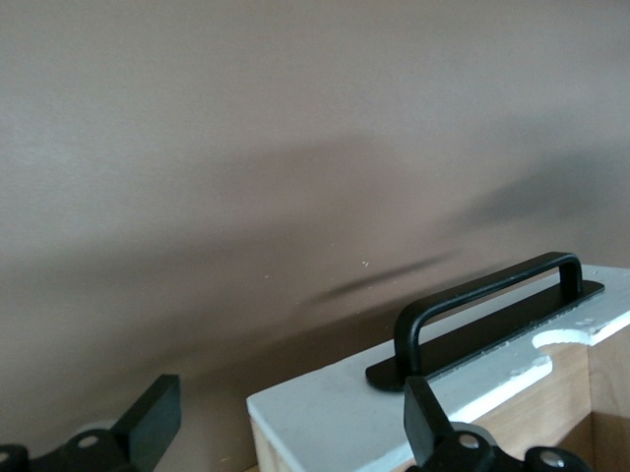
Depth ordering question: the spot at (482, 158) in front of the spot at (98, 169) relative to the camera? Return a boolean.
False
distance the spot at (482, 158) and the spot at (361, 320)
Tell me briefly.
23.5 cm or so.
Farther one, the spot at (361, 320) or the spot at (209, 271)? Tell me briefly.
The spot at (361, 320) is farther.
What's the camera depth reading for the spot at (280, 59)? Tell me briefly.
Estimated at 30.7 cm.
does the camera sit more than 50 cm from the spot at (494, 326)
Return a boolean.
False
